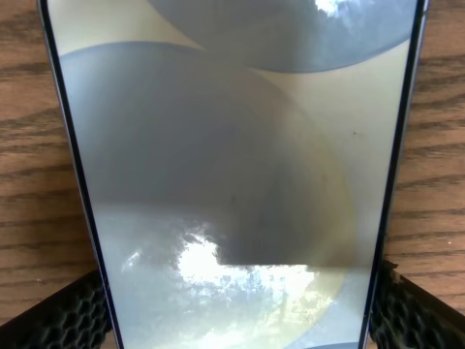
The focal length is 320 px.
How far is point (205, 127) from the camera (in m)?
0.071
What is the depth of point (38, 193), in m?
0.085
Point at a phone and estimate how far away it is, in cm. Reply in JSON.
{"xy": [234, 98], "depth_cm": 6.9}
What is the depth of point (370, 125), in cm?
7.1
